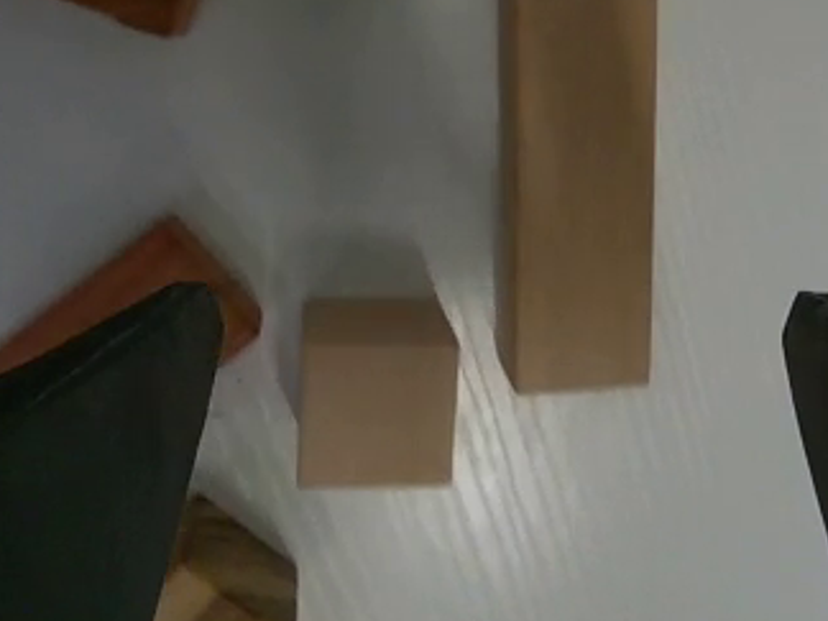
Any idea how wide the small cube at (376, 356) is?
(A) 2.9 cm
(B) 4.6 cm
A
